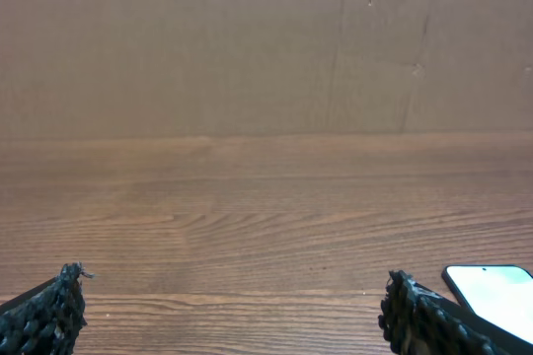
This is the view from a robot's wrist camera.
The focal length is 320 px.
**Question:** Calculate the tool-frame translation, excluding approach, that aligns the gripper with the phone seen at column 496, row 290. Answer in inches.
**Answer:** right: 9.3 inches, down: 5.7 inches

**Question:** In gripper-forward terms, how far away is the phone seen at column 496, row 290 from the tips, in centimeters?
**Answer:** around 14.3 centimeters

